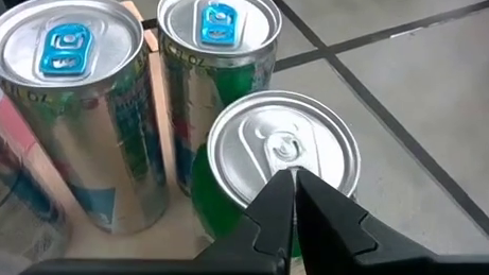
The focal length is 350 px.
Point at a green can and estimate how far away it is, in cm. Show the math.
Pixel: (277, 132)
Edge pixels: (193, 178), (349, 131)
Size in pixels = √((349 − 193)² + (178 − 131)²) = 163 px
Physical size ≈ 6.0 cm
Distance from the camera = focal length × physical size ÷ size in pixels = 350 × 6.0 ÷ 163 = 12.9 cm
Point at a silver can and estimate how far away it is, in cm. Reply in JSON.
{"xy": [65, 48], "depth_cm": 12.2}
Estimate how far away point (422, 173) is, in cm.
147.8
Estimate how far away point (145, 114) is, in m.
0.149
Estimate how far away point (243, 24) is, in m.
0.144
